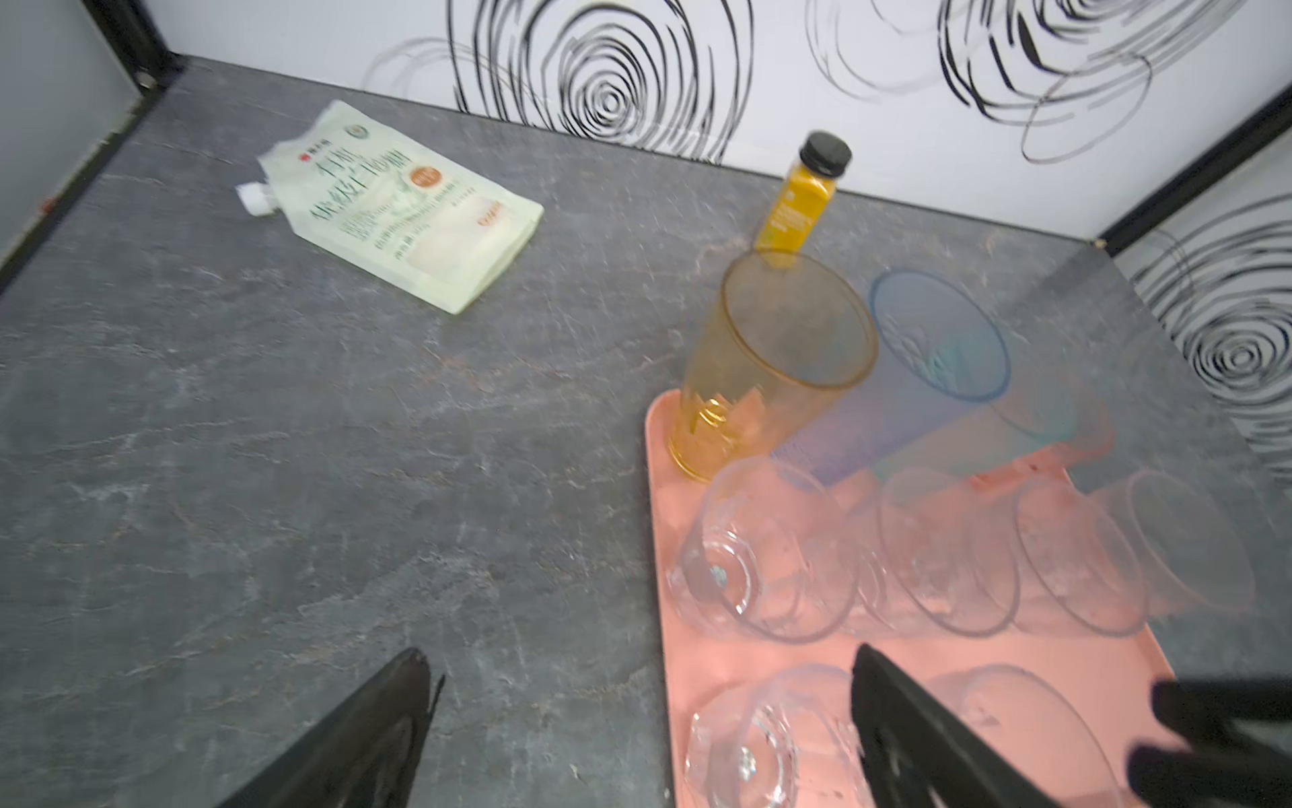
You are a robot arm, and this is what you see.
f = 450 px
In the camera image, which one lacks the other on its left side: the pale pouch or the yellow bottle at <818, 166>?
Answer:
the pale pouch
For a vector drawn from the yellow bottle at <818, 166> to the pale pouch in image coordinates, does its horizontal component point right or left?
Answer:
left
